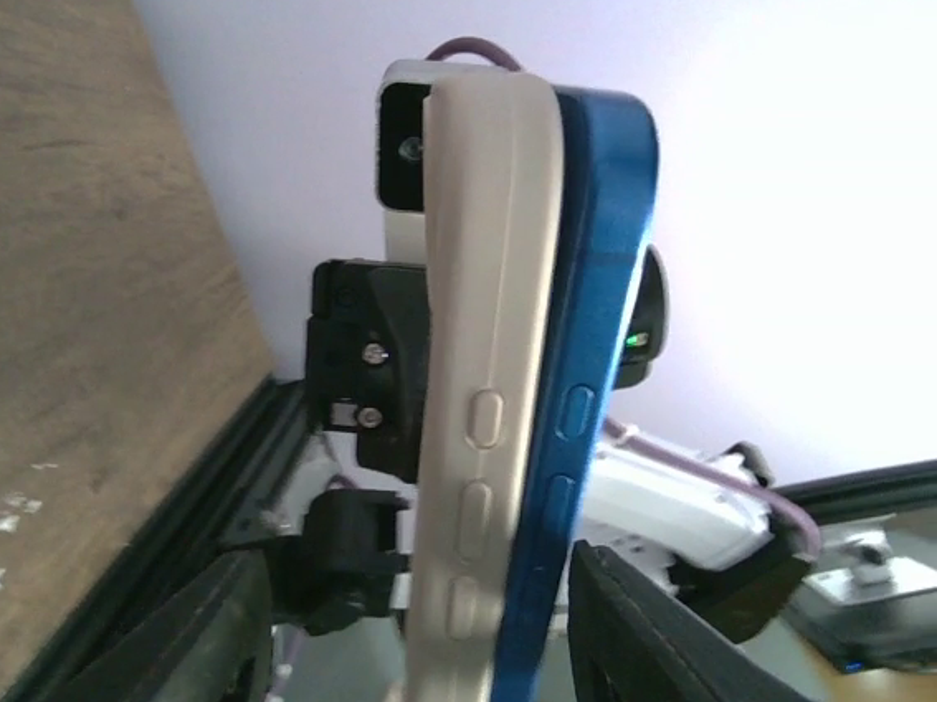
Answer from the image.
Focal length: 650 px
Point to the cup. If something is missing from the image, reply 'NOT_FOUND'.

NOT_FOUND

